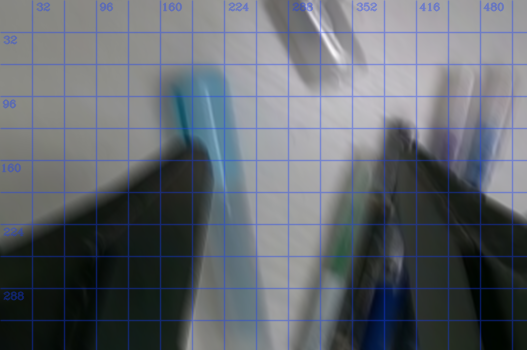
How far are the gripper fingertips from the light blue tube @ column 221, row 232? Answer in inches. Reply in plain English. That's about 3.6 in.
